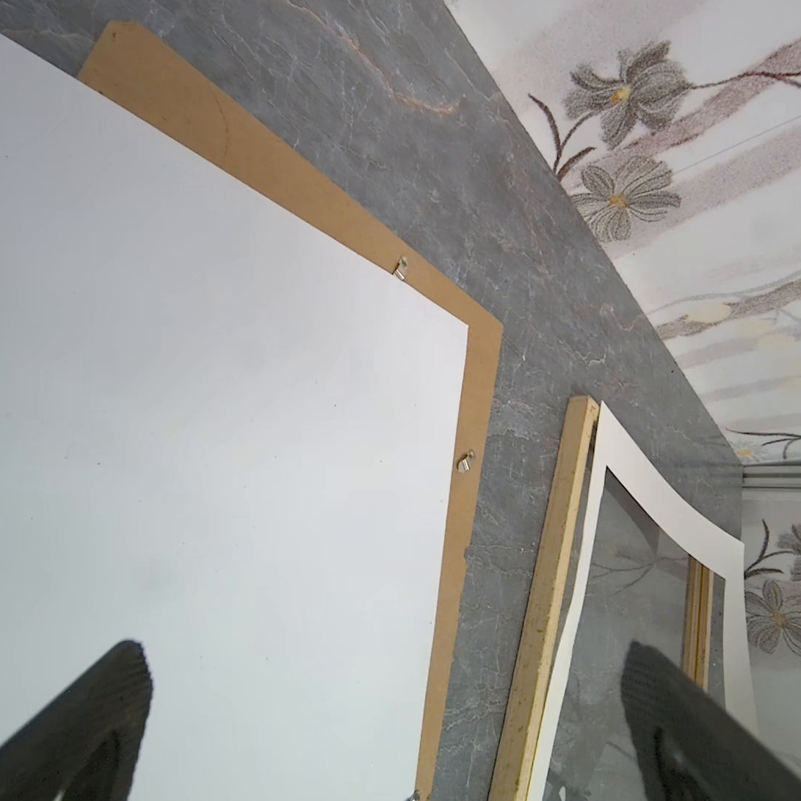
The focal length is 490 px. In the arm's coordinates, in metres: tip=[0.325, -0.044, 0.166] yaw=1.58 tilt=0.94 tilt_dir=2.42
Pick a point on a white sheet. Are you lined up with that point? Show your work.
White sheet: pixel (111, 425)
Where the gripper would land if it went straight down: (135, 570)
Error right in the image ~ -0.014 m
Error up in the image ~ 0.056 m
Image right, in the arm's axes = (cos(yaw), sin(yaw)) = (cos(1.58), sin(1.58)) = (-0.009, 1.000)
Image up, in the arm's axes = (-sin(yaw), cos(yaw)) = (-1.000, -0.009)
Move = error right * image right + error up * image up = -0.014 * (-0.009, 1.000) + 0.056 * (-1.000, -0.009) = (-0.056, -0.015) m
Target = tip + move = (0.325, -0.044) + (-0.056, -0.015) = (0.269, -0.059) m
Length of the move = sqrt((-0.056)**2 + (-0.015)**2) = 0.058 m
Lined up (within 0.02 m)? 0.058 >= 0.02, so no
